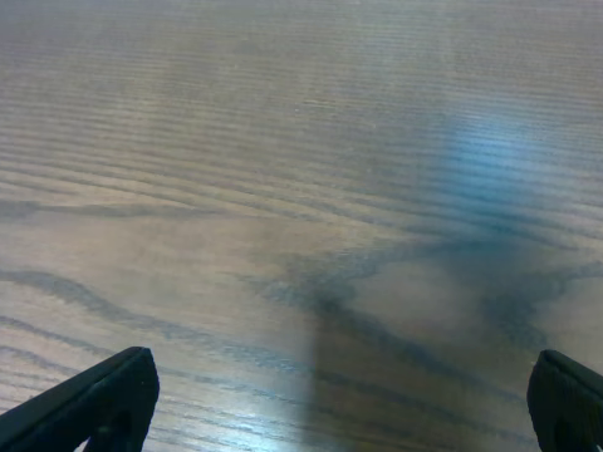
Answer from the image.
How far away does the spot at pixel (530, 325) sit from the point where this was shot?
18.1 centimetres.
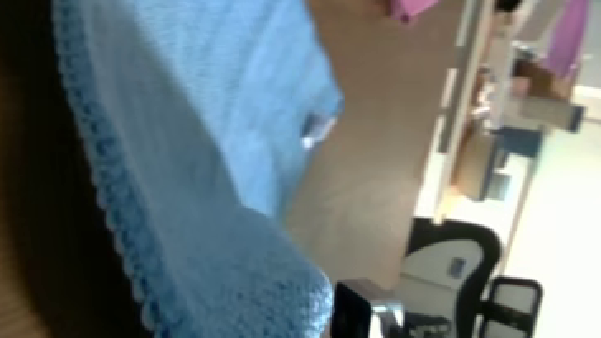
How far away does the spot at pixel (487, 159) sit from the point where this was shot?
138.4 centimetres.
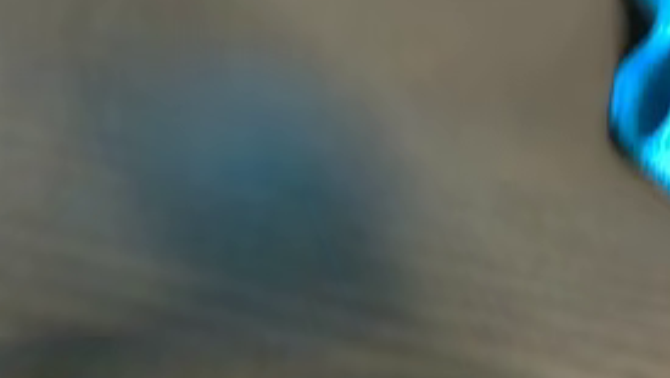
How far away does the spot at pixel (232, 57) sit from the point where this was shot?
26.0 centimetres.
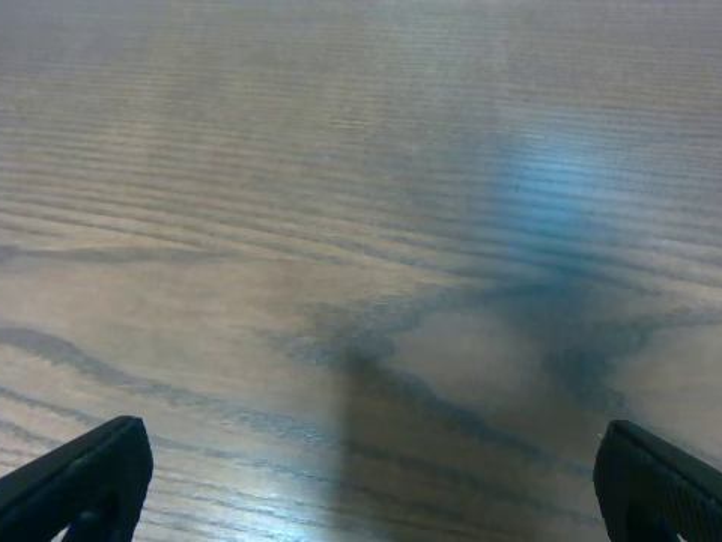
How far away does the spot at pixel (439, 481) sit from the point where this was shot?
18.4 centimetres.
